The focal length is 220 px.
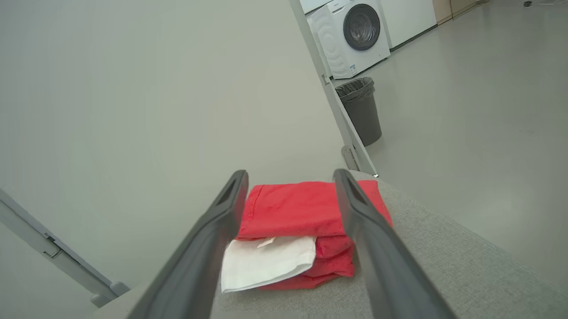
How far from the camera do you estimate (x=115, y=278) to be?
70.1cm

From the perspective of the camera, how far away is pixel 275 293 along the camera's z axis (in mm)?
259

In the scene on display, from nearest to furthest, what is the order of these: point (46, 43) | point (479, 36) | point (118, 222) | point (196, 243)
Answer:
point (196, 243) → point (46, 43) → point (118, 222) → point (479, 36)

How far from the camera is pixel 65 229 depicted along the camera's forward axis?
0.608 metres

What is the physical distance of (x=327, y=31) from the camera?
2.231 m

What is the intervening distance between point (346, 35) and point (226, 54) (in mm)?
2082

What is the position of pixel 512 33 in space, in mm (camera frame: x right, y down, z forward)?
(2048, -1123, 1844)

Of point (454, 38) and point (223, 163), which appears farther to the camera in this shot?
point (454, 38)

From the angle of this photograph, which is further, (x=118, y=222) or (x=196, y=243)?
(x=118, y=222)

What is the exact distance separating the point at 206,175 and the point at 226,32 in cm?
40.8

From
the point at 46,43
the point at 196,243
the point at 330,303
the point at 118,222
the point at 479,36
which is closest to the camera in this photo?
the point at 196,243

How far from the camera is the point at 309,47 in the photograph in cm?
64.1

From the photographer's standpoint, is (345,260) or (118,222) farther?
(118,222)

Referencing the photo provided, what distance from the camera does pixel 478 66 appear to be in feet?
5.179

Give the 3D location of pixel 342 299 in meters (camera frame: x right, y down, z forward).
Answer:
(0.062, 0.149, 0.228)

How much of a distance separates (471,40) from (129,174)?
9.564ft

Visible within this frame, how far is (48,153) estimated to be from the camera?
1.767ft

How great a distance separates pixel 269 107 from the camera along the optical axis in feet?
2.187

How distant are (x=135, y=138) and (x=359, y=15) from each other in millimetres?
2444

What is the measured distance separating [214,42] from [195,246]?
2.041ft

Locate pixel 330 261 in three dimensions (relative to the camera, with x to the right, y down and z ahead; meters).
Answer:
(0.049, 0.110, 0.232)

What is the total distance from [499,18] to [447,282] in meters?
3.350

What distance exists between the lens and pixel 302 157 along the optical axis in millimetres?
751
